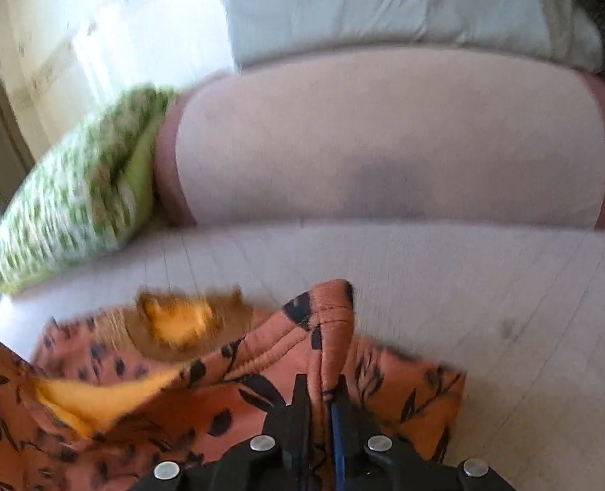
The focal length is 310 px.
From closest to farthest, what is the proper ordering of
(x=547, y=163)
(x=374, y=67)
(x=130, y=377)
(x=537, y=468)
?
(x=537, y=468) < (x=130, y=377) < (x=547, y=163) < (x=374, y=67)

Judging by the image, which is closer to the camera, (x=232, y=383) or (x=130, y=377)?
(x=232, y=383)

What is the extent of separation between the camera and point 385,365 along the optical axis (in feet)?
0.599

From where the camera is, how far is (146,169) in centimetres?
53.6

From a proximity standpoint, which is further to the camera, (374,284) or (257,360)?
(374,284)

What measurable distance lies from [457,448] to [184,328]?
0.851ft

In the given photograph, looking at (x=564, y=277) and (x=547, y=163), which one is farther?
(x=547, y=163)

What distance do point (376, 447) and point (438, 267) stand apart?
275 millimetres

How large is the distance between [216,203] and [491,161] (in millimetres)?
423

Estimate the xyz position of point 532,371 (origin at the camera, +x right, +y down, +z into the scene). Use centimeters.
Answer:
(17.9, 9.0, 17.8)

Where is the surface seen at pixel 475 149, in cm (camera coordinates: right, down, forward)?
(21.7, -13.2, 34.4)

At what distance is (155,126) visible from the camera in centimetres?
57.2

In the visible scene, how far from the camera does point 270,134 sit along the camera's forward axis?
1.441ft

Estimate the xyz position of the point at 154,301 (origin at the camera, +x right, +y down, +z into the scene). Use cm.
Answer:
(-16.4, 5.6, 31.2)

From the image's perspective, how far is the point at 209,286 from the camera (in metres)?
0.375

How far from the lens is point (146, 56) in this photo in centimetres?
67.3

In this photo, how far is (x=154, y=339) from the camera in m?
0.276

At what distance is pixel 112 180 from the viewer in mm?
490

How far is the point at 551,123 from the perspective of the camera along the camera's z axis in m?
0.290

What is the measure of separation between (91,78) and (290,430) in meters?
1.140

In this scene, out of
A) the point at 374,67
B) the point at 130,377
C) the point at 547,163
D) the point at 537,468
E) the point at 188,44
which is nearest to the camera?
the point at 537,468

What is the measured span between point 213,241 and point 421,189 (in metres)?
0.303

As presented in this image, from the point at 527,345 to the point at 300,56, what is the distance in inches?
19.73
